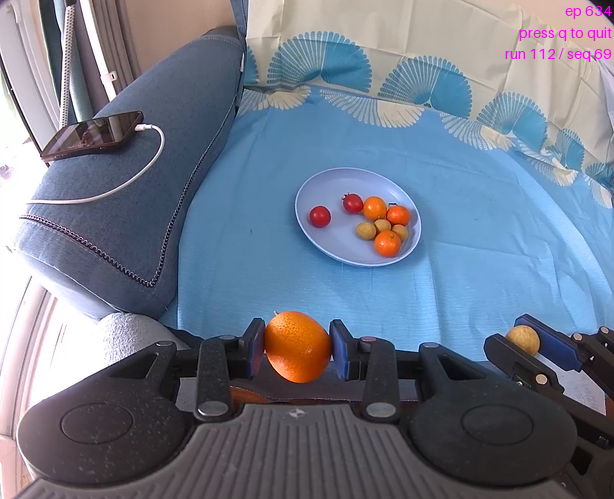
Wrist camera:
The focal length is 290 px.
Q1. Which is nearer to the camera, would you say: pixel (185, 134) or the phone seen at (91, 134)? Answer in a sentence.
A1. Comparing pixel (185, 134) and the phone seen at (91, 134), the smaller distance from the camera belongs to the phone seen at (91, 134).

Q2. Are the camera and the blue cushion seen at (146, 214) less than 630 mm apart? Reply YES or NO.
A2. YES

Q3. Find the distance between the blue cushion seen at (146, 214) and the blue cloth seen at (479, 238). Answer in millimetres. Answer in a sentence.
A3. distance from the blue cushion seen at (146, 214) to the blue cloth seen at (479, 238) is roughly 516 mm

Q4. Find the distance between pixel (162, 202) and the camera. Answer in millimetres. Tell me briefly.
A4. The camera sees pixel (162, 202) at a depth of 341 mm.

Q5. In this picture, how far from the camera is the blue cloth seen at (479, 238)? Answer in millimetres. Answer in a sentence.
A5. The blue cloth seen at (479, 238) sits 431 mm from the camera.

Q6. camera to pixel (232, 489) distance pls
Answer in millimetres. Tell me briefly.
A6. Looking through the camera, pixel (232, 489) is about 37 mm away.

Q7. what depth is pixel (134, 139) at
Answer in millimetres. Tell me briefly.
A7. Looking through the camera, pixel (134, 139) is about 294 mm away.

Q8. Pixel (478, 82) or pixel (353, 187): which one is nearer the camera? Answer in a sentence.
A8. Of pixel (478, 82) and pixel (353, 187), the lower depth value goes to pixel (353, 187).

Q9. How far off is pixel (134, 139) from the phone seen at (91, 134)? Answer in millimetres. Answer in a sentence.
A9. The actual distance between the phone seen at (91, 134) and pixel (134, 139) is close to 67 mm.

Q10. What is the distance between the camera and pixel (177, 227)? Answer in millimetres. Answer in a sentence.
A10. Seen from the camera, pixel (177, 227) lies at a depth of 372 mm.

